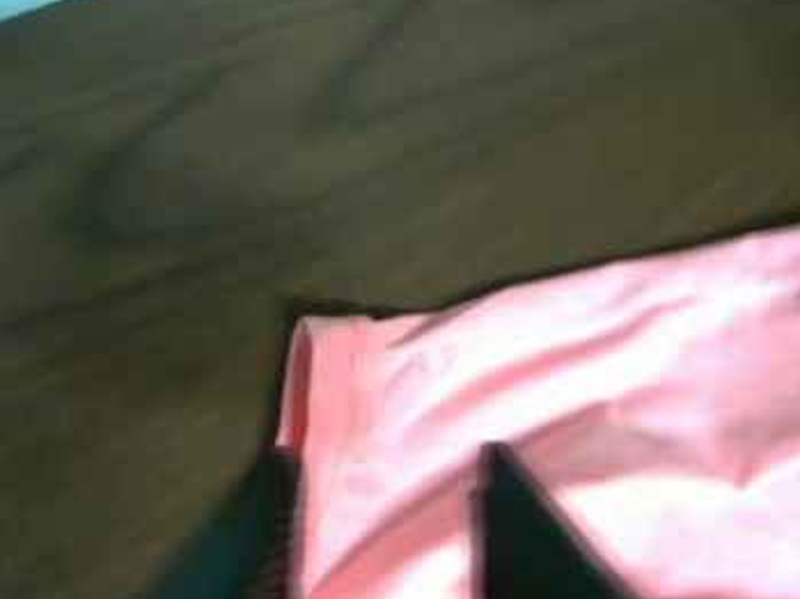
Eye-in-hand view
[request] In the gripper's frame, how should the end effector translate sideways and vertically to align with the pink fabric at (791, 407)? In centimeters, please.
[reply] 16.5 cm right; 12.2 cm down
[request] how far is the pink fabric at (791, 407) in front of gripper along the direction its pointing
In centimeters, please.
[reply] About 15.7 cm
